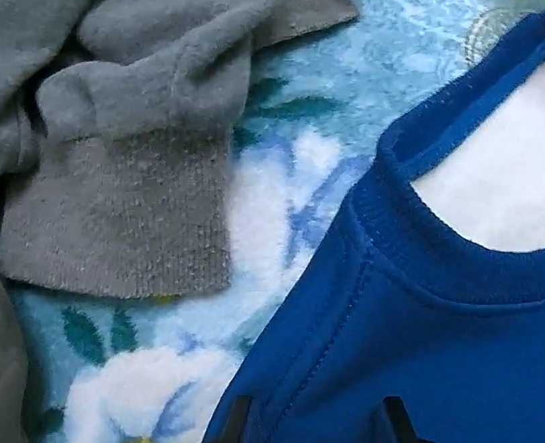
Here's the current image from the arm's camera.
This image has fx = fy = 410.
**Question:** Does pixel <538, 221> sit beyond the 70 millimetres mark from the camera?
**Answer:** yes

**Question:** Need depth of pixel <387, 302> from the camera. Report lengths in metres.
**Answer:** 0.112 metres

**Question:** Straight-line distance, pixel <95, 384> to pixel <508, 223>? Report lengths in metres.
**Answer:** 0.158 metres

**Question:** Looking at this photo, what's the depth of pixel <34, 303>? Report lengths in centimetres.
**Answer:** 12.9 centimetres

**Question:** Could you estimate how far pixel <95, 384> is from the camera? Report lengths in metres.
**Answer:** 0.122 metres

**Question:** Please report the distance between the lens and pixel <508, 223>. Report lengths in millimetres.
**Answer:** 137 millimetres

